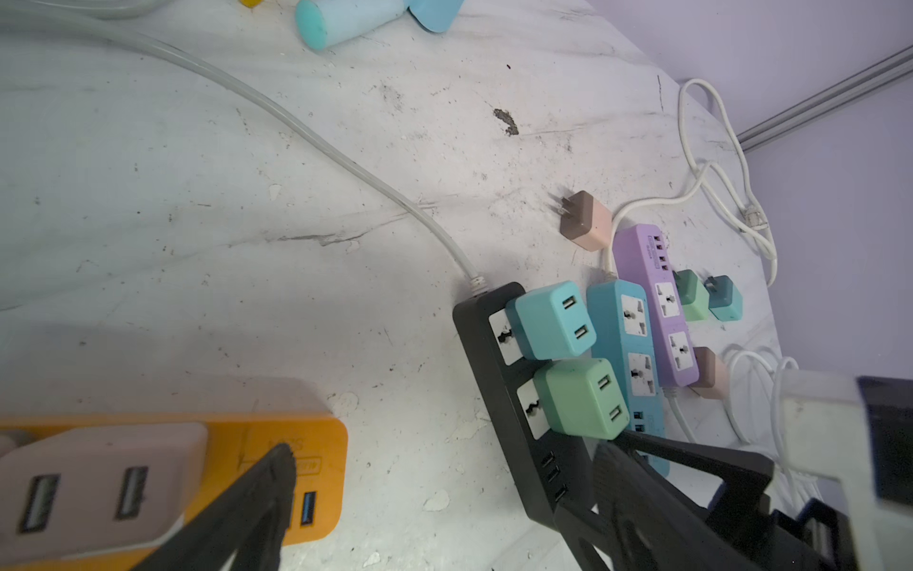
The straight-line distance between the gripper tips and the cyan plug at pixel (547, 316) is 120 millimeters.
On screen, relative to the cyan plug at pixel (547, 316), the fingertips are lower.
